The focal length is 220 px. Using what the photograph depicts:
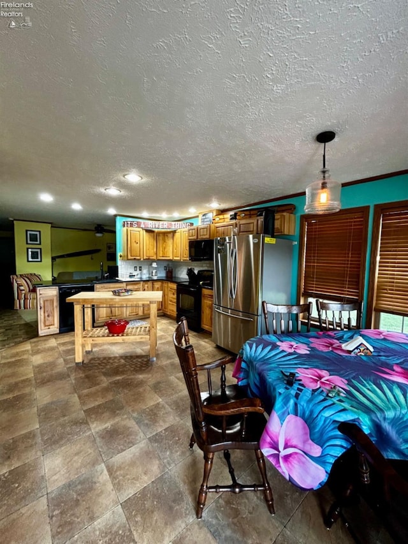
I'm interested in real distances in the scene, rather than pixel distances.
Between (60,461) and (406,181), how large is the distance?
4.13 meters

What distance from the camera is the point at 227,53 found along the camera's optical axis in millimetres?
1059

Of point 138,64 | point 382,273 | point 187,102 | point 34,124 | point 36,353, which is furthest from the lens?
point 36,353

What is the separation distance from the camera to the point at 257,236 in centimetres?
300

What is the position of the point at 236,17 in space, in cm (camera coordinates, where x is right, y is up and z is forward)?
(13, 104, 89)

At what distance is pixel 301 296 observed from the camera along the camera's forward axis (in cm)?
341

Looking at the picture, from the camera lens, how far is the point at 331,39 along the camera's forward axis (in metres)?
0.98

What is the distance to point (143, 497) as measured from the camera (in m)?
1.33

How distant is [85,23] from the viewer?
0.92 m

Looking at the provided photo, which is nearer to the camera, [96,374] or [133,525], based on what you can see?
[133,525]

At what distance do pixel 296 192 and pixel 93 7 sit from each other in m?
3.08

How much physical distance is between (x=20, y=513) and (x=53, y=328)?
134 inches

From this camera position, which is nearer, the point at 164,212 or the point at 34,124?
the point at 34,124

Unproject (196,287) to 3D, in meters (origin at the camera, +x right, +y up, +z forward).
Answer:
(-0.16, -0.31, 4.41)

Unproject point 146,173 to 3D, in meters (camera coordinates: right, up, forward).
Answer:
(-0.68, 1.18, 2.61)

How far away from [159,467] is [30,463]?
0.90 meters

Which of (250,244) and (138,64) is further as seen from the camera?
(250,244)

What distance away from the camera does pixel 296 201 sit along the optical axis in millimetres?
3439

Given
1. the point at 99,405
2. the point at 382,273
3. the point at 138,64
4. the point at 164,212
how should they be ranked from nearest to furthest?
the point at 138,64 → the point at 99,405 → the point at 382,273 → the point at 164,212

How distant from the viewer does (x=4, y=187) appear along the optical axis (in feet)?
10.7

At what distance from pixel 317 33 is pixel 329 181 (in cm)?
99

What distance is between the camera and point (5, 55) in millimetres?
1084

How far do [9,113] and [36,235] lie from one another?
623 cm
